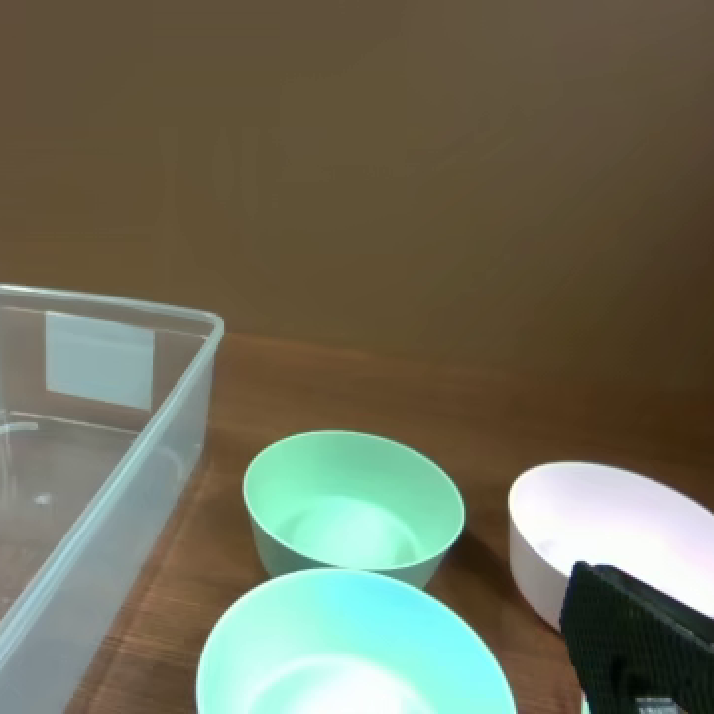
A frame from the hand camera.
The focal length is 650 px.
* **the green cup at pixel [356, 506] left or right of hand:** right
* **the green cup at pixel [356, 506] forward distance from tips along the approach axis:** 25.2 cm
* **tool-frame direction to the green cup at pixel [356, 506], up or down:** down
